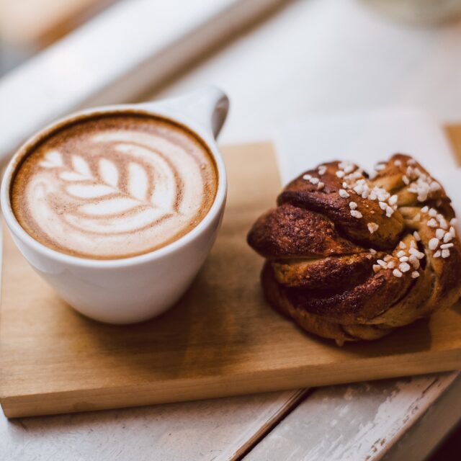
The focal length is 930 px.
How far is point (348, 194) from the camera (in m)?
0.377
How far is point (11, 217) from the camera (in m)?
0.364
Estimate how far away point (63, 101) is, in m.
0.515
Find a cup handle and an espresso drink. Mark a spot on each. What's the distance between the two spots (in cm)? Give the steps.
Cup handle: at (199, 106), depth: about 41.2 cm
Espresso drink: at (114, 186), depth: about 38.2 cm
Offset in the image plane: about 5.0 cm
Depth offset = 41.2 - 38.2 = 3.0 cm
Total distance = sqrt(offset in the image plane^2 + depth offset^2) = sqrt(5.0^2 + 3.0^2) = 5.8 cm
